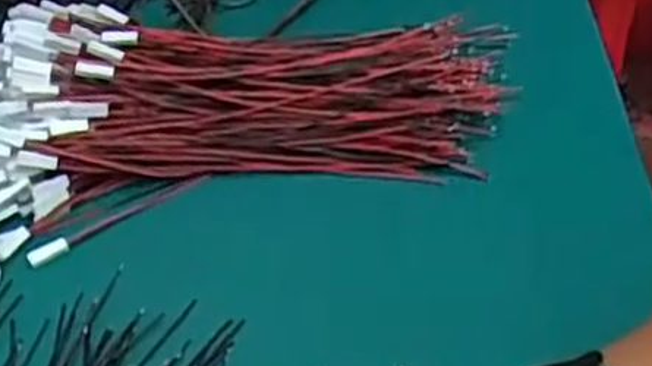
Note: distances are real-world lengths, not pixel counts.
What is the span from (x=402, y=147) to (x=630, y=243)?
0.12 m

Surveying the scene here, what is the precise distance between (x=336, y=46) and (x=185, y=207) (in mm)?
125

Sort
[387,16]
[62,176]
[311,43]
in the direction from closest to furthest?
1. [62,176]
2. [311,43]
3. [387,16]

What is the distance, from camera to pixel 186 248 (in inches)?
20.18

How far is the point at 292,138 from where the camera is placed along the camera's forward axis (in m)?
0.52

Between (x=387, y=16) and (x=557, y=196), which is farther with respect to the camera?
(x=387, y=16)

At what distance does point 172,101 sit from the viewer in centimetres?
51.8

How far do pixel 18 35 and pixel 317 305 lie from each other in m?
0.21

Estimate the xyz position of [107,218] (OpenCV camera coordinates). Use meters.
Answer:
(-0.108, 0.018, 0.499)

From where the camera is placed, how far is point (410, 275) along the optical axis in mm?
527

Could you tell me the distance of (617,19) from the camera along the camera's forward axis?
1.33m

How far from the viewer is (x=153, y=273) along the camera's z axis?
50.6cm

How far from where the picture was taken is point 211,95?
524mm

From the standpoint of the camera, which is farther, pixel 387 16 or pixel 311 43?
pixel 387 16

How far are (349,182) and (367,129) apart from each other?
0.03m

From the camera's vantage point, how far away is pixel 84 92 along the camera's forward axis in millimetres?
503

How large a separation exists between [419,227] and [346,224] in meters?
0.04

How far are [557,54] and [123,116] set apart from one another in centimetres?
24.2

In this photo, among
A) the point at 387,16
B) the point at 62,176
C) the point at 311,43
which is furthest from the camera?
the point at 387,16

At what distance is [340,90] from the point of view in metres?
0.53

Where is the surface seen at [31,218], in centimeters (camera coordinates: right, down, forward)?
(-14.5, 1.8, 49.2)

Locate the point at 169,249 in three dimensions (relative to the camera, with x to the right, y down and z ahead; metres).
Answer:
(-0.079, 0.034, 0.509)
